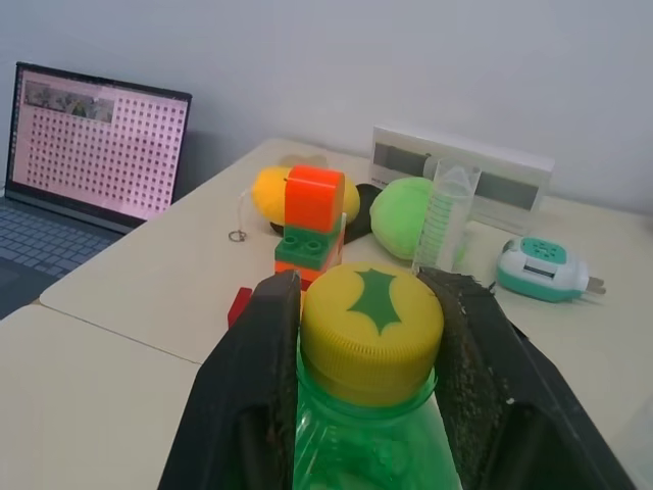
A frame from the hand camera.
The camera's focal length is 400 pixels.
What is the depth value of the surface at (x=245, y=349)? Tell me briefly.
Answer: Looks like 66 millimetres.
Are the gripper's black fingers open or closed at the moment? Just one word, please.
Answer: Closed
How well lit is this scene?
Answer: The scene is evenly lit, with no harsh shadows.
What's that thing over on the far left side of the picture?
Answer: An open laptop
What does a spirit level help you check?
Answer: Whether a surface is level or plumb
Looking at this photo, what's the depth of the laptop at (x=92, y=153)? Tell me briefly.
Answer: Estimated at 746 millimetres.
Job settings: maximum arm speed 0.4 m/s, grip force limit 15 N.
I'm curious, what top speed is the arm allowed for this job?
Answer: The arm's maximum speed is set to 0.4 m/s.
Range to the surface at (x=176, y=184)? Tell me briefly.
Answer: Estimated at 708 millimetres.
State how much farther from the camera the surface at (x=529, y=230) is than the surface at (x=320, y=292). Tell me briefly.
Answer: Close to 353 millimetres.
